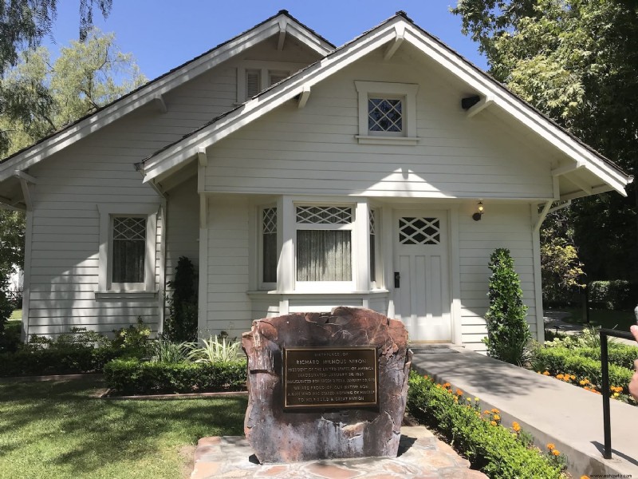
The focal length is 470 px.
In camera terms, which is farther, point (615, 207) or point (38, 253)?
point (615, 207)

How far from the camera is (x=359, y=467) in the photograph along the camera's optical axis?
4.32 m

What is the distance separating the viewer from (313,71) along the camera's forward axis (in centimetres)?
808

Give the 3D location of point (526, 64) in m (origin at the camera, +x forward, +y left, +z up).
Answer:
(14.16, -6.26, 5.28)

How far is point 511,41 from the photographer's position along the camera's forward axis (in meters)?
16.3

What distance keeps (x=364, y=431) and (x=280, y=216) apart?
479 cm

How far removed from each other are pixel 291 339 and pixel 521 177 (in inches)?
262

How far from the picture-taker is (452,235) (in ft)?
31.4

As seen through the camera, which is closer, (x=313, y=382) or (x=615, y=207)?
(x=313, y=382)

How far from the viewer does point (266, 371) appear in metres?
4.48

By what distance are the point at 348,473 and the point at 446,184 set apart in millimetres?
6184

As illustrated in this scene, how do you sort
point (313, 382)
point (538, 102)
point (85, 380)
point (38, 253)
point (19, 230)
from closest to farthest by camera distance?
1. point (313, 382)
2. point (85, 380)
3. point (38, 253)
4. point (538, 102)
5. point (19, 230)

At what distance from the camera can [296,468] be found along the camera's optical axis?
14.1ft

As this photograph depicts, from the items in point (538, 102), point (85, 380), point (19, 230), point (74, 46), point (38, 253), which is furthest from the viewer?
point (74, 46)

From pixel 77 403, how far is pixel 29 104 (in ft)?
23.8

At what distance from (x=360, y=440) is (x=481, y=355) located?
4906 millimetres

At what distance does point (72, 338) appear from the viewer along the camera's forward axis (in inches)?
376

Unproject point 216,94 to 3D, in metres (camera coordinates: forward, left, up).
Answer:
(10.74, 2.34, 3.31)

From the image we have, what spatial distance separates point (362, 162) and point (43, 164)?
6.71 m

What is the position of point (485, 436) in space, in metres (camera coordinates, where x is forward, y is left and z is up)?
(4.47, -1.58, -1.87)

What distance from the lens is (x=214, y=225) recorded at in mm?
9055

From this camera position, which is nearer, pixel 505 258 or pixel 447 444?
pixel 447 444

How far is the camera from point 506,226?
981cm
